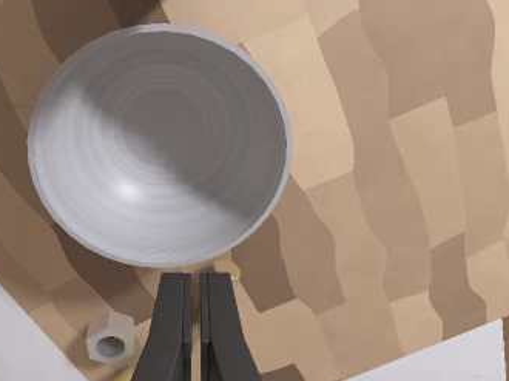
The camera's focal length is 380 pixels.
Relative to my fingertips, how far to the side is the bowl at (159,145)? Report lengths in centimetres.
left 2.2 centimetres
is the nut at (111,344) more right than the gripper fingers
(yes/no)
no
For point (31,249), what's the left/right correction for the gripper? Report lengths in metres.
left 0.110 metres
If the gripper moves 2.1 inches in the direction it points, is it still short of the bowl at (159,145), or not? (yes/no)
yes
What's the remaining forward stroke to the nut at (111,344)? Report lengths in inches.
3.9 inches
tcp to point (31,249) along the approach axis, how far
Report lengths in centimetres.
10.6 centimetres
